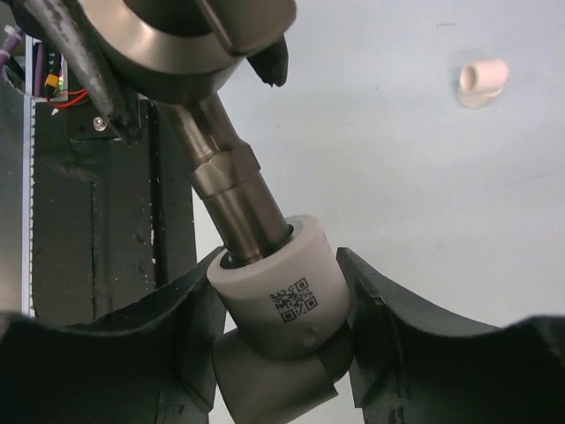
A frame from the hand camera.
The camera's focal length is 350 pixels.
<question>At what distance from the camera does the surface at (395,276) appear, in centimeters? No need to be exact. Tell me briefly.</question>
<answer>Maybe 35 centimeters.</answer>
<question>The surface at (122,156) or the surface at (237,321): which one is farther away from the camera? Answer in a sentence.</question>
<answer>The surface at (122,156) is the more distant one.</answer>
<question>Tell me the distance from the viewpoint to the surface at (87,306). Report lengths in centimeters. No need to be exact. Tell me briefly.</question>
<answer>Roughly 33 centimeters.</answer>
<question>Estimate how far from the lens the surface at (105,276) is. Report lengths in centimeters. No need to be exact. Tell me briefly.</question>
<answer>34 centimeters from the camera.</answer>
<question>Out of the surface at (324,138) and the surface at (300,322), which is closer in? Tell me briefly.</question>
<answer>the surface at (300,322)</answer>
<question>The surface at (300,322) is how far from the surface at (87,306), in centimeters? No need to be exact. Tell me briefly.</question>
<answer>Around 31 centimeters, point to point.</answer>
